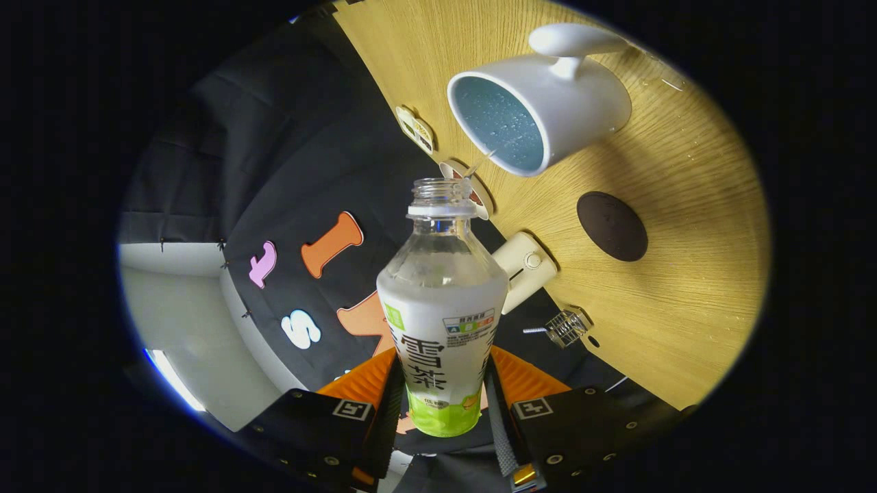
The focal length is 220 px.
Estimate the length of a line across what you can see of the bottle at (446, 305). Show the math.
Real span: about 5.6 cm
Edges: (376, 289), (499, 318)
Span in the image = sqrt((499 - 376)^2 + (318 - 289)^2) = 126 px
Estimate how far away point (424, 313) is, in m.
0.084
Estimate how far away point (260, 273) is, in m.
0.866
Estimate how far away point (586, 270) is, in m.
0.325
